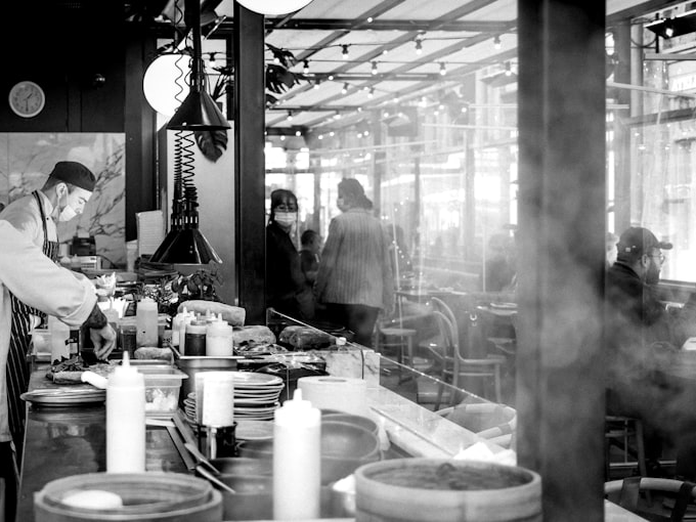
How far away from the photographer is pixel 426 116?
1820cm

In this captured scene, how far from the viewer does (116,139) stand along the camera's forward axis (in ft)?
35.2

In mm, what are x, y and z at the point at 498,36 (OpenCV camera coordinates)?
(1741, -2593, 11760)

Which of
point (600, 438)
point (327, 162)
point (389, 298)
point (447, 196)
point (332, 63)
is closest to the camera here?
point (600, 438)

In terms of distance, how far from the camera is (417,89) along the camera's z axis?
56.0 feet

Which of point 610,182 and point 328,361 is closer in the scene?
point 328,361

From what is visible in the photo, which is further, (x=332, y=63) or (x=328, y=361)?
(x=332, y=63)

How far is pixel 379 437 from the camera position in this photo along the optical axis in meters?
2.28

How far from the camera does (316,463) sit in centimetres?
174

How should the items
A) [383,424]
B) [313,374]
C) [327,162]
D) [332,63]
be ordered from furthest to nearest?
1. [327,162]
2. [332,63]
3. [313,374]
4. [383,424]

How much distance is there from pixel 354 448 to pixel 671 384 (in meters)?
4.14

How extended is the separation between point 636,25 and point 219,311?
773 centimetres

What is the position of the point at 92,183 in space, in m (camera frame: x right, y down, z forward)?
(-1.65, -0.50, 6.51)

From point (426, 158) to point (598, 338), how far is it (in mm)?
16829

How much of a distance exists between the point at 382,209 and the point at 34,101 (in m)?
11.1

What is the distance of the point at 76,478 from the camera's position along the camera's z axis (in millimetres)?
1597

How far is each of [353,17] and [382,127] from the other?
9524 mm

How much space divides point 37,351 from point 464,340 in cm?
613

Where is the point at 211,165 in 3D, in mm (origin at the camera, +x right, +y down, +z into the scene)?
(-1104, -773, 8155)

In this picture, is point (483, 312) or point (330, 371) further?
point (483, 312)

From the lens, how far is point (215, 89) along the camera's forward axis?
333 inches

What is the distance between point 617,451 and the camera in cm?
716

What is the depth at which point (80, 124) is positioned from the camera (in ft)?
35.1
